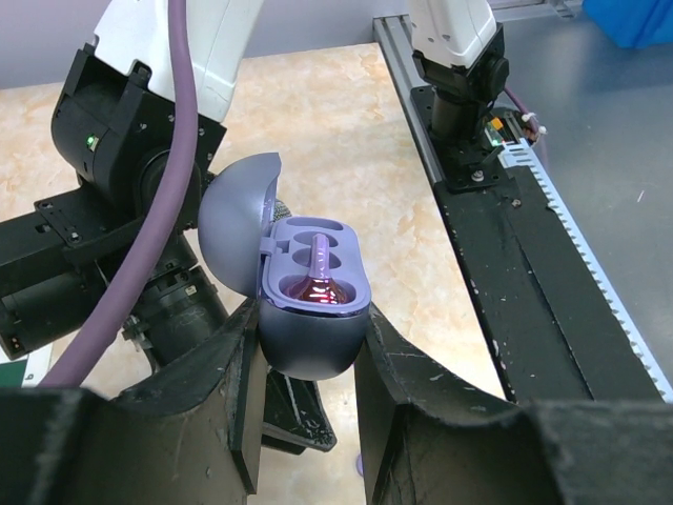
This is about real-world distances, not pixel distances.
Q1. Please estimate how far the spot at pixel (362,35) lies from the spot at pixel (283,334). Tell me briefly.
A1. Straight line: 31.3 inches.

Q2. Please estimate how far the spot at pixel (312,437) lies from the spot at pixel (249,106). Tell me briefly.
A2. Straight line: 19.3 inches.

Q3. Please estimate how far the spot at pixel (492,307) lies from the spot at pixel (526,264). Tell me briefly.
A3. Straight line: 2.5 inches.

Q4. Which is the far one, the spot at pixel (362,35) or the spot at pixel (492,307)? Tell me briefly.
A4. The spot at pixel (362,35) is farther.

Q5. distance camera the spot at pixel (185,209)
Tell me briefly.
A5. 9.3 inches or so.

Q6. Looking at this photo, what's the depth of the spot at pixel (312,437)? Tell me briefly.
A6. Depth: 12.0 inches.

